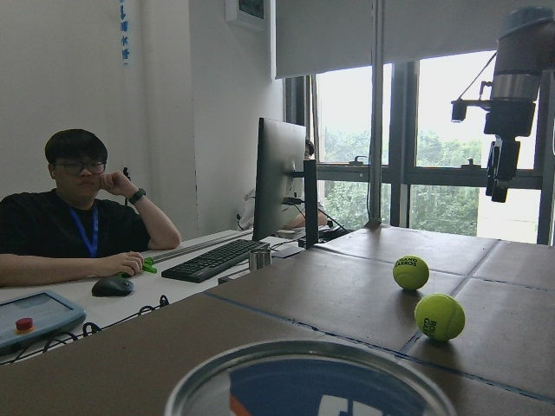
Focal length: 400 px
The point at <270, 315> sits 0.679 m from the camera.
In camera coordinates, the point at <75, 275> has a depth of 1.169 m.
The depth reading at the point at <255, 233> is 1.056 m.
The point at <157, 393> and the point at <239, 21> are 2.454 m apart.
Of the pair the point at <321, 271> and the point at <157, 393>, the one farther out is the point at <321, 271>.
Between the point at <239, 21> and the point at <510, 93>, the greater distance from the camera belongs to the point at <239, 21>.
